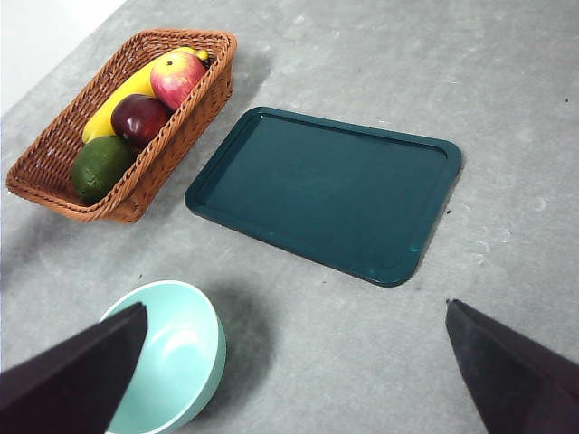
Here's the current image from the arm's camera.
- For the gripper to line up with the red apple, what vertical move in the gripper frame is needed?
- Up: 4.8 cm
- For the fingertips to meet the dark maroon fruit, what sideways, vertical and forward/back shift is required?
- Left: 17.9 cm, up: 0.6 cm and forward: 37.5 cm
- With respect to the gripper, is the avocado located on the left or on the right?
- Left
- If the gripper moves 15 cm in the direction it points, is it still short of the dark green tray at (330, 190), or not?
- Yes
- The wicker basket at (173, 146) within 70 cm of the fingers' ends?
- Yes
